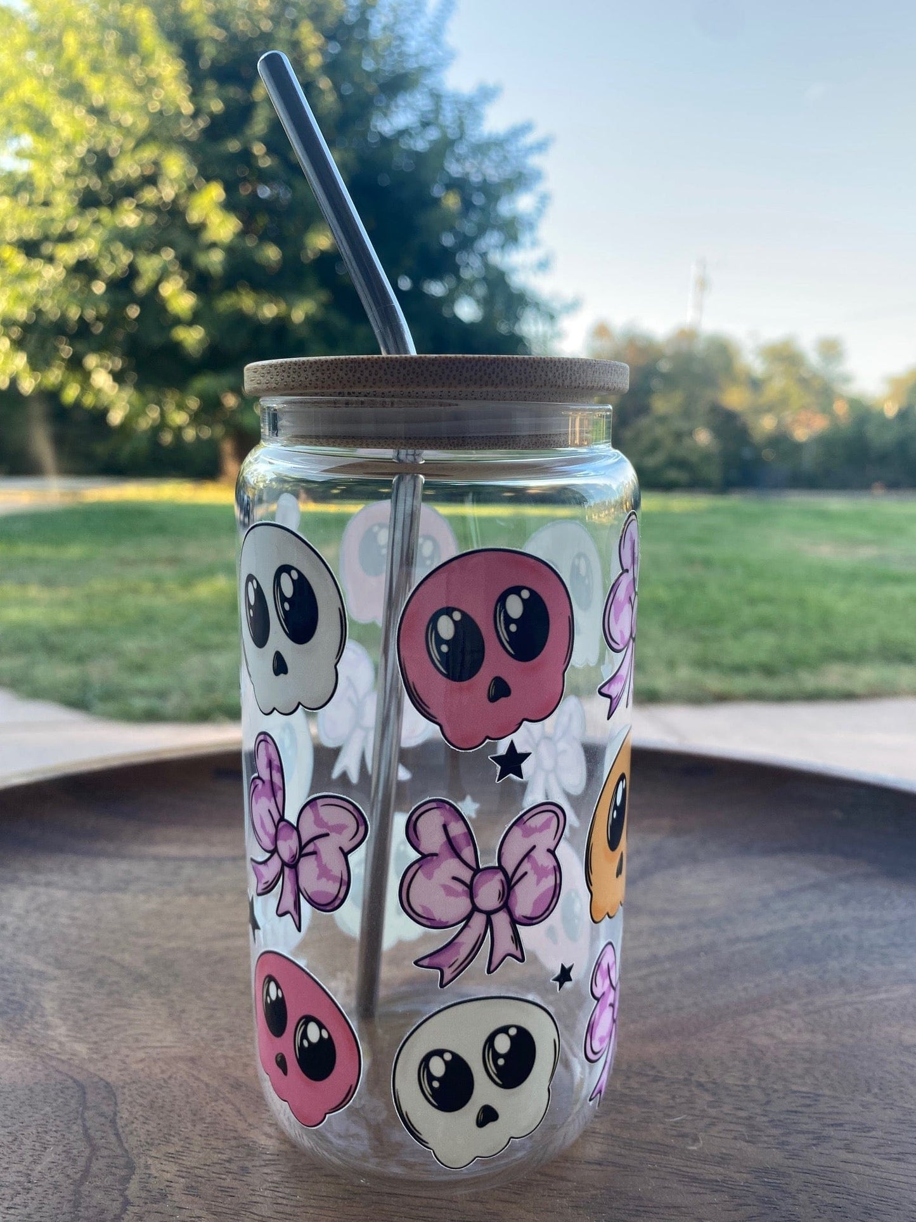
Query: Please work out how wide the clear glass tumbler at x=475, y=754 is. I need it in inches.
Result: Roughly 2.9 inches
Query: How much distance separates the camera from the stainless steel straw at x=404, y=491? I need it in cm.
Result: Roughly 27.9 centimetres
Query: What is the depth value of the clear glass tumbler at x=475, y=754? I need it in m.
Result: Roughly 0.284 metres
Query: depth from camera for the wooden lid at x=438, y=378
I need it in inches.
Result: Roughly 10.0 inches
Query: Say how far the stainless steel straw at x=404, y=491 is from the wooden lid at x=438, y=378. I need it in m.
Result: Roughly 0.031 metres
